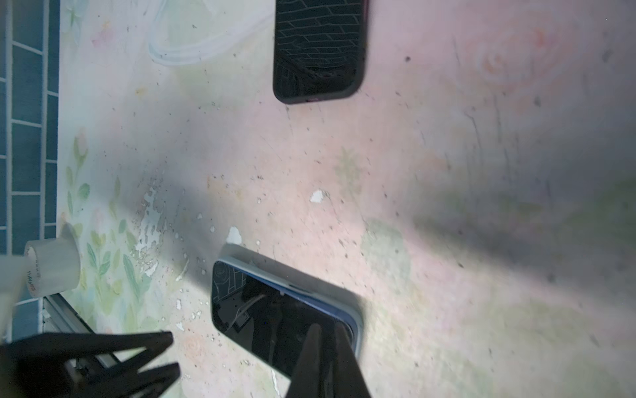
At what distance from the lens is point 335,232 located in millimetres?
174

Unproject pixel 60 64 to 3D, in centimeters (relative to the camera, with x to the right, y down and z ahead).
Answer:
(-46.3, -23.7, 39.6)

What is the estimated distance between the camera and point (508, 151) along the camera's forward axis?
0.406 ft

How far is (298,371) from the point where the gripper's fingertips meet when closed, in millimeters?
26

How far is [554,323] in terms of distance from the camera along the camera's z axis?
119 mm

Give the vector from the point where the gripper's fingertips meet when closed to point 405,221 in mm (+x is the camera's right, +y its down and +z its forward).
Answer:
(56, -42, 56)

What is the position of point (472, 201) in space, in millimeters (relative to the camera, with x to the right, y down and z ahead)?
(88, -4, 133)

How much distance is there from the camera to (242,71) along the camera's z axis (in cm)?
20.9

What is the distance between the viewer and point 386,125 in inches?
6.02

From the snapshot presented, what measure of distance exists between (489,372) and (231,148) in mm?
254

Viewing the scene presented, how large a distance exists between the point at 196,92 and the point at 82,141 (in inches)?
11.48

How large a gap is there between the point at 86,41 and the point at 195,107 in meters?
0.288

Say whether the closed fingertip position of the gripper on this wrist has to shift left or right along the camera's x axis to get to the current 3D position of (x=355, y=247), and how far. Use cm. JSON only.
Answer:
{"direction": "right", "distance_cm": 2.5}

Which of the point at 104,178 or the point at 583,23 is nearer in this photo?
the point at 583,23

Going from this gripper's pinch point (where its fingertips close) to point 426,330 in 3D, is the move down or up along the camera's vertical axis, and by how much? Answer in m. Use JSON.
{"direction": "down", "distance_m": 0.024}

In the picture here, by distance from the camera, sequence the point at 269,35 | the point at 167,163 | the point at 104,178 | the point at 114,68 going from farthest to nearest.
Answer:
the point at 104,178
the point at 114,68
the point at 167,163
the point at 269,35

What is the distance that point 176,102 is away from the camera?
0.255 m

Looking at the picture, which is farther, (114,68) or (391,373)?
(114,68)

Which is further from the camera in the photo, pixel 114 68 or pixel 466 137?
pixel 114 68

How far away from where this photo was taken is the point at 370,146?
0.159m

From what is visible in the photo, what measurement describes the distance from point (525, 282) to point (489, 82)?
0.349 ft

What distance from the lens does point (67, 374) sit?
5.31 inches

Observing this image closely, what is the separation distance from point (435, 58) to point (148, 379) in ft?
0.897

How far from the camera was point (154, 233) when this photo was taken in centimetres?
28.5

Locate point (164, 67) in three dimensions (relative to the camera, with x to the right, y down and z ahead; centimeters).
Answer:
(-18.7, -15.5, 26.2)

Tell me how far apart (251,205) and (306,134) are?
0.082 meters

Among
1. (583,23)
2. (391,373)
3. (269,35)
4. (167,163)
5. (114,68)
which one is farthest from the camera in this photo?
(114,68)
